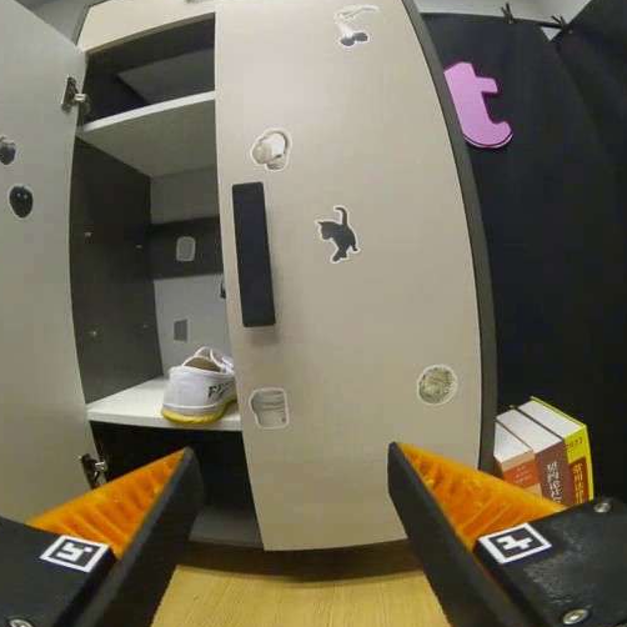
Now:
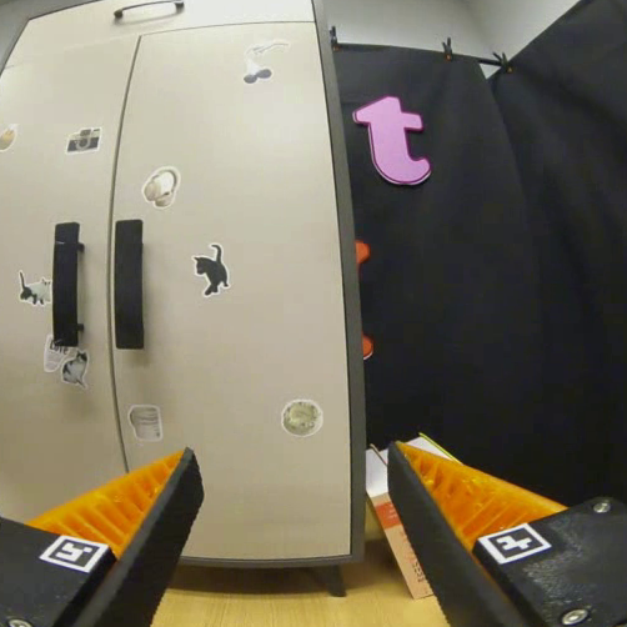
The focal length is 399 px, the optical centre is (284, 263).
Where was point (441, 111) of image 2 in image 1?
[513, 75]
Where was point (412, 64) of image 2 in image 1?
[475, 29]
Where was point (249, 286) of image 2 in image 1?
[377, 250]
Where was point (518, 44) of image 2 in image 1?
[574, 7]
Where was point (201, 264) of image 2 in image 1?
[326, 228]
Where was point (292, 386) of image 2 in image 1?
[426, 352]
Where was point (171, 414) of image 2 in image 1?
[305, 391]
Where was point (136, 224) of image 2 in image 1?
[256, 187]
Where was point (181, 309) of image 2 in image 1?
[309, 277]
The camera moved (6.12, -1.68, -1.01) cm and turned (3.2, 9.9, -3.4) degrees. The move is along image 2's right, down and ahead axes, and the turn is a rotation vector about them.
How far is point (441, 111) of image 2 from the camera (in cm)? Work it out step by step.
Match in image 1: (513, 75)
Lens distortion: too large to triangulate
Estimated depth: about 99.3 cm
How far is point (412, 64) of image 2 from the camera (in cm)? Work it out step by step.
Match in image 1: (475, 29)
Lens distortion: too large to triangulate
Estimated depth: about 102.9 cm
